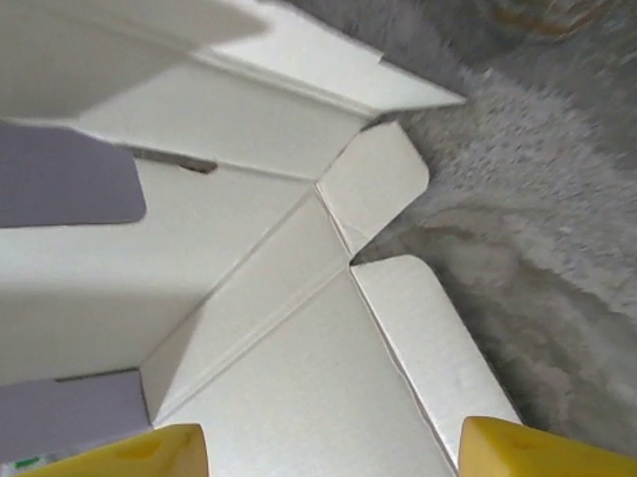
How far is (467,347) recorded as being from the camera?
7.27 inches

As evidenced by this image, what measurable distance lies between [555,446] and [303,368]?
0.170m

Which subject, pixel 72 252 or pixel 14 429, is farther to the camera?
pixel 14 429

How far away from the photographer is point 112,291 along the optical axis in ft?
0.778

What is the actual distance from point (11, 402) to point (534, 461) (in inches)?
10.40

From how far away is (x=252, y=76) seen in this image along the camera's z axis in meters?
0.163

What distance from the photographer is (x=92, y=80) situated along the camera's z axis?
144 millimetres

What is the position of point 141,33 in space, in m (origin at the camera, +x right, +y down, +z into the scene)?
(-0.045, -0.052, 0.135)

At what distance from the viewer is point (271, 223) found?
246mm

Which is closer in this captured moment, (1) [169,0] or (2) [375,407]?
(1) [169,0]

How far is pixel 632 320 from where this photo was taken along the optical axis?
0.491ft

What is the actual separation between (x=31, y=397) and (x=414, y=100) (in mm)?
235

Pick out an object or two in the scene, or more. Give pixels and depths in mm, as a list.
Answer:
- beige panel (299, 327): 240 mm

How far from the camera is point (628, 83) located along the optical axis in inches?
5.86

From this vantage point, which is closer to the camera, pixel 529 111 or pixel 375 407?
pixel 529 111

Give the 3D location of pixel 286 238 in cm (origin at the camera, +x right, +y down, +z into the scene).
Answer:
(-1.5, 0.0, 24.4)

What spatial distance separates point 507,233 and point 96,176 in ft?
0.427

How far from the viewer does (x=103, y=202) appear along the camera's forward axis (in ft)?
0.508
